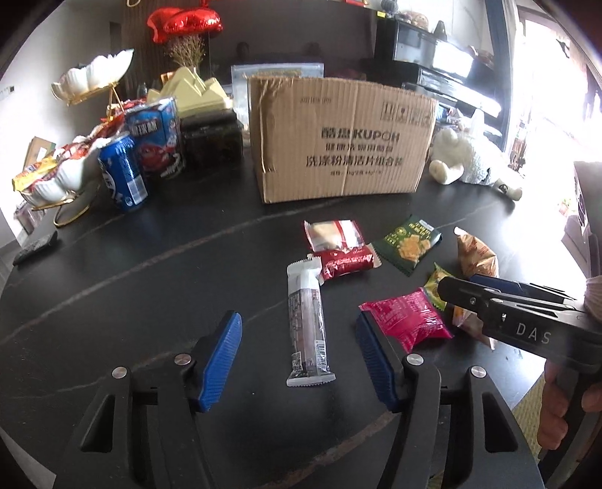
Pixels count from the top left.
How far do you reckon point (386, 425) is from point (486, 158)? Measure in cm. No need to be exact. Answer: Roughly 52 centimeters in a straight line.
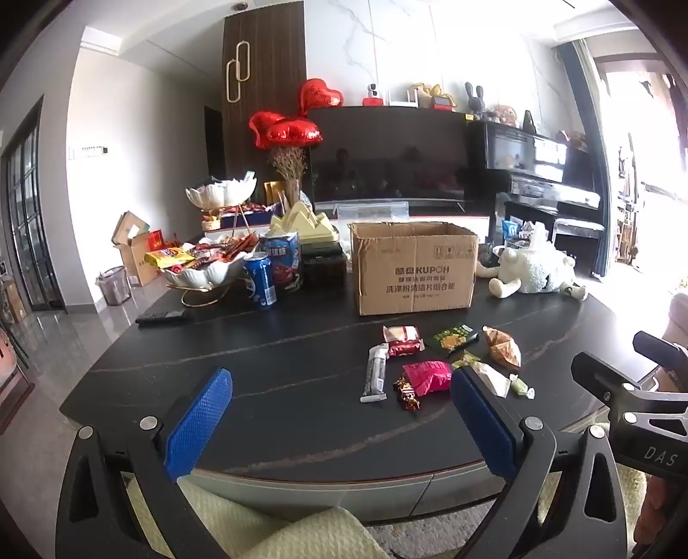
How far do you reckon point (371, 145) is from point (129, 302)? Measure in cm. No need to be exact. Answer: Roughly 221 centimeters in a straight line.
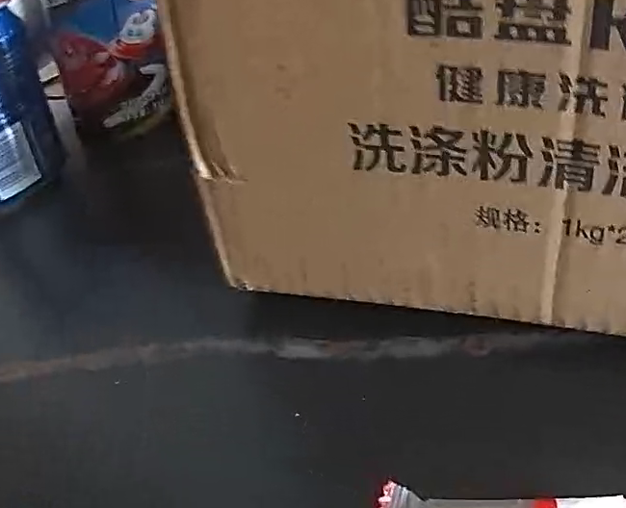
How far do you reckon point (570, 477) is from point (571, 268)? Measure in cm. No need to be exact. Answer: Roughly 5 centimeters in a straight line.
